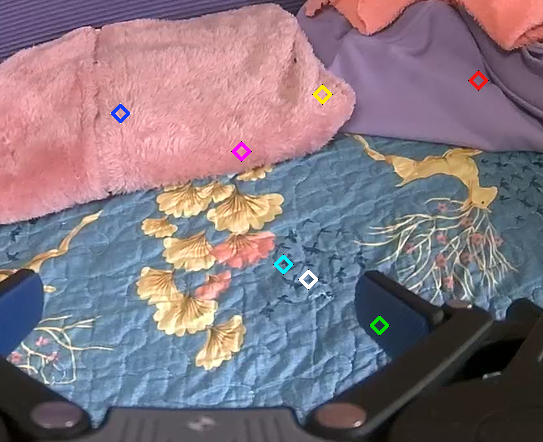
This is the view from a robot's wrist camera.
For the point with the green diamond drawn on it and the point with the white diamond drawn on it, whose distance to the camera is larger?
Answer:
The point with the white diamond drawn on it is farther.
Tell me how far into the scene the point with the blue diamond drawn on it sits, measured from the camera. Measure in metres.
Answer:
I'd say 0.413 m.
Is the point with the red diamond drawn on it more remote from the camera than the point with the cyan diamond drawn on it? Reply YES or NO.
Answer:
YES
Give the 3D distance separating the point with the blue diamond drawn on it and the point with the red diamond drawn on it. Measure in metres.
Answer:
Around 0.376 m, point to point.
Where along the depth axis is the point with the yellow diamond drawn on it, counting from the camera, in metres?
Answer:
That's 0.433 m.
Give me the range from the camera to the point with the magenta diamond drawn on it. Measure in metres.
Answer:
It's roughly 0.418 m from the lens.
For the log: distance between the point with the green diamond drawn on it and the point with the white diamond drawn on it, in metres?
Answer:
My estimate is 0.255 m.
